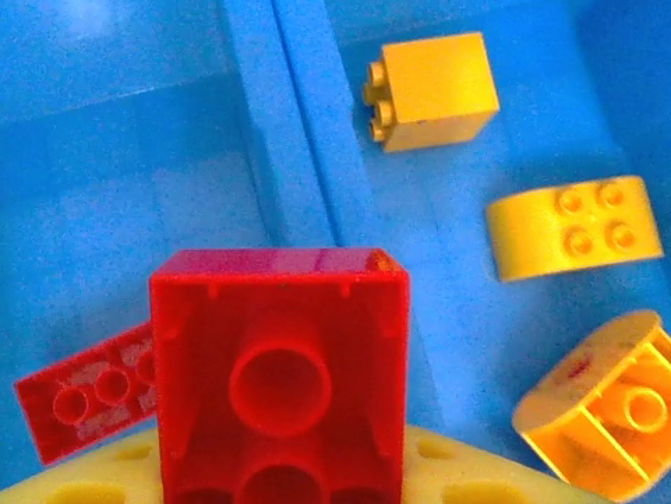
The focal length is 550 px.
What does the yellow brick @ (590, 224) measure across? Approximately 3.1 cm.
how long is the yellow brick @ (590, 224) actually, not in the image Approximately 6.0 cm.
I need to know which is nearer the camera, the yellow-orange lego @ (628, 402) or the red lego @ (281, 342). The red lego.
